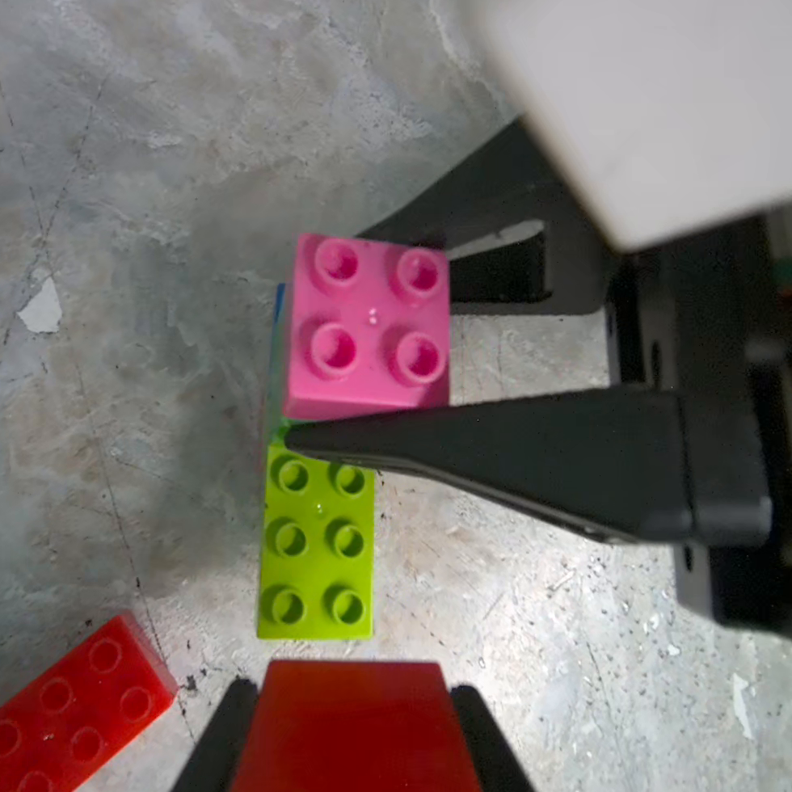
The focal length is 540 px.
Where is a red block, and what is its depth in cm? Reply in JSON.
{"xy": [35, 750], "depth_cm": 15.8}
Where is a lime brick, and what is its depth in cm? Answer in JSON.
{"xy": [316, 548], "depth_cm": 14.0}
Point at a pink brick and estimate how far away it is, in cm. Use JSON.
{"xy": [369, 292], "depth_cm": 10.9}
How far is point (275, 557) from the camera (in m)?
0.14
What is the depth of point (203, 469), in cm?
20.5
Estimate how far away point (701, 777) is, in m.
0.21
